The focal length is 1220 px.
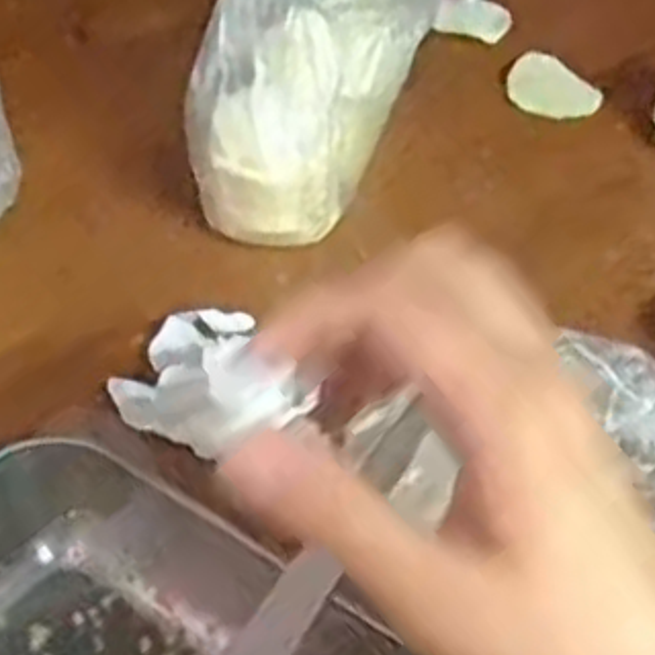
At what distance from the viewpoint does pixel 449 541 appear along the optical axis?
0.278m

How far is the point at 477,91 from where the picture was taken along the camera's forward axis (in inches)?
27.89

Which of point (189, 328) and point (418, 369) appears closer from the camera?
point (418, 369)

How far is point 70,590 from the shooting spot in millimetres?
419

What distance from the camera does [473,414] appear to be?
280 mm

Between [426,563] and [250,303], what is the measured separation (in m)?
0.293

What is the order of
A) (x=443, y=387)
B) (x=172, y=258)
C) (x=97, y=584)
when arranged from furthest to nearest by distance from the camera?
(x=172, y=258) → (x=97, y=584) → (x=443, y=387)

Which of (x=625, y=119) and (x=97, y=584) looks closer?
(x=97, y=584)

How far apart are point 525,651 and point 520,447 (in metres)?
0.048

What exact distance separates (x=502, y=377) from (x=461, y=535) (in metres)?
0.038

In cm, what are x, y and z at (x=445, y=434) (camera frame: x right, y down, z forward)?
(2.7, 2.5, 28.0)

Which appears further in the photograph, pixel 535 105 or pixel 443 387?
pixel 535 105

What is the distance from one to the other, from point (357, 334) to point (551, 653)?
3.45 inches

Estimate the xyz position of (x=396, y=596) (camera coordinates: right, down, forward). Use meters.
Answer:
(0.016, 0.062, 0.278)

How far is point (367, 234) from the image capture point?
0.599 meters

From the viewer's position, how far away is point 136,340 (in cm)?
53.2

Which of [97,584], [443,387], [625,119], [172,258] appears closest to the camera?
[443,387]

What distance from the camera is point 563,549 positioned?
0.920ft

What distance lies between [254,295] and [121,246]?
0.074m

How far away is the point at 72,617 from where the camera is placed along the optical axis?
41.3cm

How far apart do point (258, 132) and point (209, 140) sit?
2.5cm

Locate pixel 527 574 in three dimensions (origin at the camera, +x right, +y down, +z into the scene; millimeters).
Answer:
(46, 57, 279)

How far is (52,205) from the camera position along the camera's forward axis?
0.613 meters
